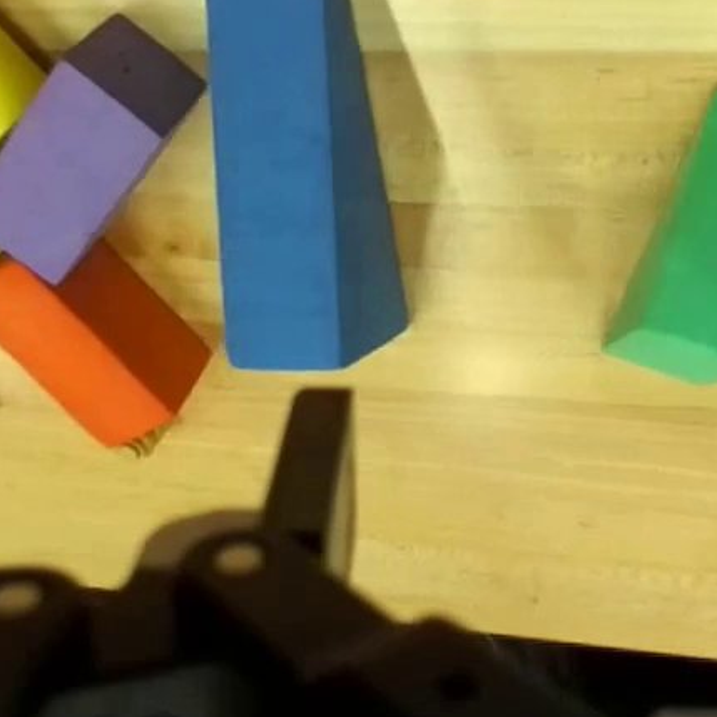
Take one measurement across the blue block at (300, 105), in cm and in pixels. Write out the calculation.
Actual span ≈ 4.5 cm
Edge pixels: (213, 111), (368, 102)
Span in the image = √((368 − 213)² + (111 − 102)²) = 155 px
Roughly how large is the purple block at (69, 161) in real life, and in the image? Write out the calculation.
Actual span ≈ 8.3 cm
Edge pixels: (5, 251), (156, 42)
Span in the image = √((156 − 5)² + (251 − 42)²) = 258 px
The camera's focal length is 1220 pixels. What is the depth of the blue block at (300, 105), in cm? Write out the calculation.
Distance = focal length × actual span ÷ span in the image = 1220 × 4.5 ÷ 155 = 35.4 cm
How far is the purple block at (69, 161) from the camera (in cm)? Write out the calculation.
Distance = focal length × actual span ÷ span in the image = 1220 × 8.3 ÷ 258 = 39.2 cm
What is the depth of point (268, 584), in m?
0.109
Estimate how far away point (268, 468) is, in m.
0.483
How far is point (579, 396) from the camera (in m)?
0.429
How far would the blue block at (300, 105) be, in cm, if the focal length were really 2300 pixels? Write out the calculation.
Distance = focal length × actual span ÷ span in the image = 2300 × 4.5 ÷ 155 = 66.8 cm
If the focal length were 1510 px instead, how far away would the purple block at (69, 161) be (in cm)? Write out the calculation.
Distance = focal length × actual span ÷ span in the image = 1510 × 8.3 ÷ 258 = 48.6 cm
